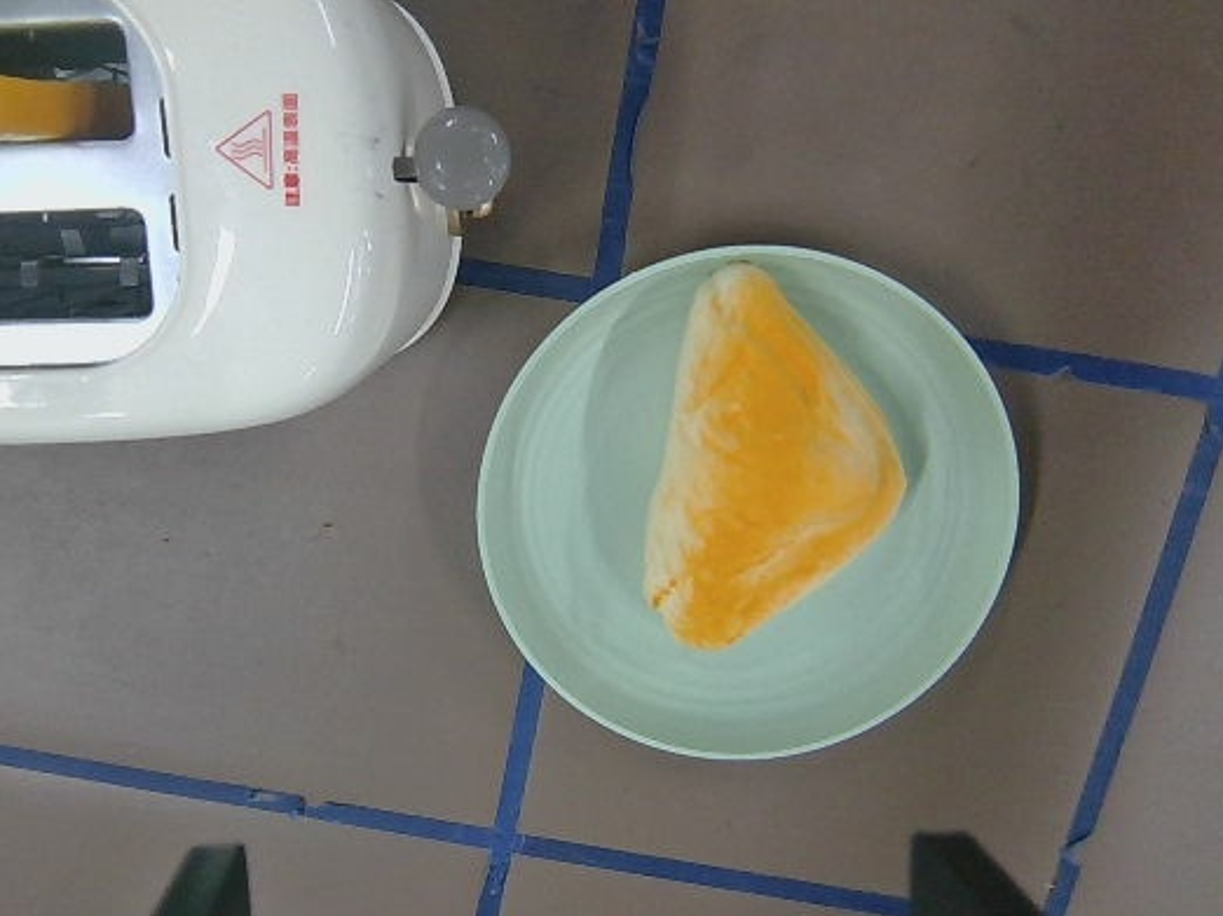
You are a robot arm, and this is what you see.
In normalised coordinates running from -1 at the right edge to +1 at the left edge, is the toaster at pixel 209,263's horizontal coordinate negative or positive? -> positive
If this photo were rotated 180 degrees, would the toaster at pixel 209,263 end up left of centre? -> no
